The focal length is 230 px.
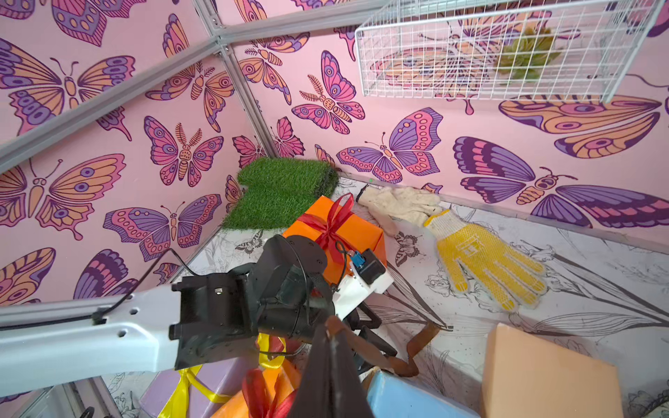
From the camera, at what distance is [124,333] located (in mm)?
202

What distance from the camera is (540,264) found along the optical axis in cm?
44.3

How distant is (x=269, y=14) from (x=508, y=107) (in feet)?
1.78

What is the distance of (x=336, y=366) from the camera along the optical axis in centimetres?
7.2

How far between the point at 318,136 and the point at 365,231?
0.39 m

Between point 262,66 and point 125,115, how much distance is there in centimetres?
35.2

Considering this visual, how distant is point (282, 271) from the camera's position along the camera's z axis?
0.24m

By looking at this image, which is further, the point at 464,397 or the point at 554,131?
the point at 554,131

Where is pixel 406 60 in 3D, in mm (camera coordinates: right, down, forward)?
(151, -261, 456)

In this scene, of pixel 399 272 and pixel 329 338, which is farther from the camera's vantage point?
pixel 399 272

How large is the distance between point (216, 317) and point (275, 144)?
0.72m

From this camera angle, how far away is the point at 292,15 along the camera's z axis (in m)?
0.51

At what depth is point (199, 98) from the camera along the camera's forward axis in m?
0.67

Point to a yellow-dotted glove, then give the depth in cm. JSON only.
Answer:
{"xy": [485, 264], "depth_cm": 46.9}

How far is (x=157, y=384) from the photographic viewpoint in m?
0.40

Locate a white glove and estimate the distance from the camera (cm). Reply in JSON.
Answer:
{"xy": [398, 205], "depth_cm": 60.7}

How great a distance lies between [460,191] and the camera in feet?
1.95

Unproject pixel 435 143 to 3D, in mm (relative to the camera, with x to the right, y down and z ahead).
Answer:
(249, -134, 549)

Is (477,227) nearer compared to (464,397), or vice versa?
(464,397)
